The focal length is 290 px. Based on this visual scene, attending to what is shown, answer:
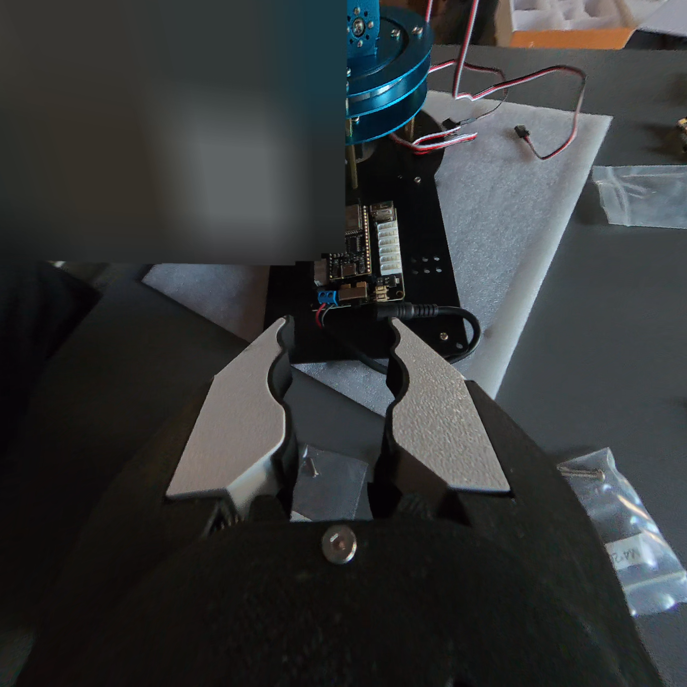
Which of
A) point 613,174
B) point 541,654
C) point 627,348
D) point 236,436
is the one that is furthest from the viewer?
point 613,174

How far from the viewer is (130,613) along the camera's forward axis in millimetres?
43

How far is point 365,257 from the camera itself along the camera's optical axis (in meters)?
0.172

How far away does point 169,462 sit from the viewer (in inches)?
2.69

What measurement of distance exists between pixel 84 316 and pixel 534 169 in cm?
39.8

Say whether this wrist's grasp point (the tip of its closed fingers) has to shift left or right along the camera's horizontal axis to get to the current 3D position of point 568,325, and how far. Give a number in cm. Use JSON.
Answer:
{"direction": "right", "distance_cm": 14.3}

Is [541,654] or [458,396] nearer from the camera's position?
[541,654]

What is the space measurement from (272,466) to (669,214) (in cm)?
30.1

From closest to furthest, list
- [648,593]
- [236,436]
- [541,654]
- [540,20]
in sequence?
[541,654] < [236,436] < [648,593] < [540,20]

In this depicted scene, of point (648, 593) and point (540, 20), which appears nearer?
point (648, 593)

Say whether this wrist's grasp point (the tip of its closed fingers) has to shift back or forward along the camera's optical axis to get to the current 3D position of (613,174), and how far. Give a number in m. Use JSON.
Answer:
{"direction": "forward", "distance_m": 0.067}

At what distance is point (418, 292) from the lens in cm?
19.2

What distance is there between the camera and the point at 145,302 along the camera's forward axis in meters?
0.237

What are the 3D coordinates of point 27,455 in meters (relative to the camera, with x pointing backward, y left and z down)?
(-0.195, 0.214, 0.076)

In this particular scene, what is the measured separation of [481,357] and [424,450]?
12.5 cm

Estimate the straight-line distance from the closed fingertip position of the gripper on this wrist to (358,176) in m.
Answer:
0.160

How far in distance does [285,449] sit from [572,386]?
17.5 centimetres

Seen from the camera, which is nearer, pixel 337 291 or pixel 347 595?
pixel 347 595

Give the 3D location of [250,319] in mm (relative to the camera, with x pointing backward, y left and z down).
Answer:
(-213, 69, -18)

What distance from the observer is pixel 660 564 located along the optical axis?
129 millimetres

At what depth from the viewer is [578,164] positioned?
0.226 metres

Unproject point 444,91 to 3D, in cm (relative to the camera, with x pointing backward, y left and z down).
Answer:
(-29.5, -10.3, -25.8)

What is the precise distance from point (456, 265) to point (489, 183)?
0.282 ft

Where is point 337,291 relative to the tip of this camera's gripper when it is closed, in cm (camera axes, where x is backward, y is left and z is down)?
(-2.4, 0.2, -1.9)

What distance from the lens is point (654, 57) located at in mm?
271

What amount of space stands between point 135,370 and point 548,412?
0.274 meters

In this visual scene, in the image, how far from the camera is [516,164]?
23.6cm
